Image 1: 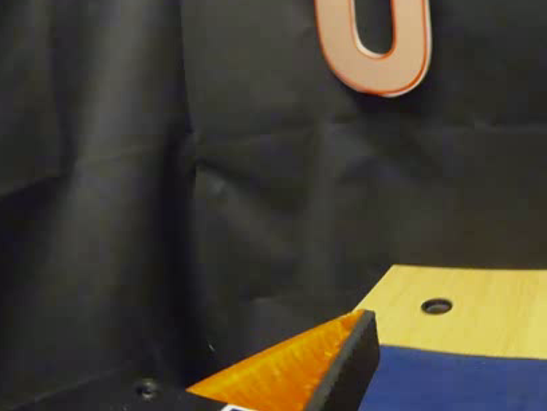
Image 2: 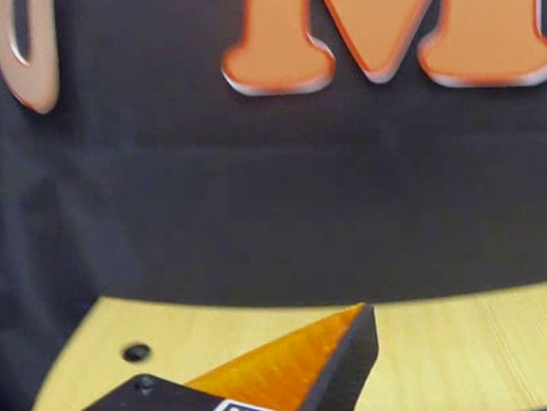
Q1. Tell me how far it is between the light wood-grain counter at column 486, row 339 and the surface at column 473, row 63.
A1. The distance is about 43.7 centimetres.

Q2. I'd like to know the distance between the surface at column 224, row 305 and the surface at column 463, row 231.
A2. I'd say 38.2 centimetres.

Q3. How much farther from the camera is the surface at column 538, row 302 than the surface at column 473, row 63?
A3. 16.8 centimetres behind.

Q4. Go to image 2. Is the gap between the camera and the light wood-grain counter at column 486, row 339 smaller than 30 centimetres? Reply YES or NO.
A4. NO.

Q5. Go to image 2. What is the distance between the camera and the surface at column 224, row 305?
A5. Close to 65.9 centimetres.

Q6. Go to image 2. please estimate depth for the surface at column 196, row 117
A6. I'd estimate 49.4 centimetres.

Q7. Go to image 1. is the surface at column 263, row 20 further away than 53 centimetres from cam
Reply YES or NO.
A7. YES.

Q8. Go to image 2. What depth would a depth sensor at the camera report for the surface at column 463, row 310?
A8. It's about 60.4 centimetres away.

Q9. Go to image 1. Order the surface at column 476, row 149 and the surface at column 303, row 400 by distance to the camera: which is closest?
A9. That would be the surface at column 303, row 400.

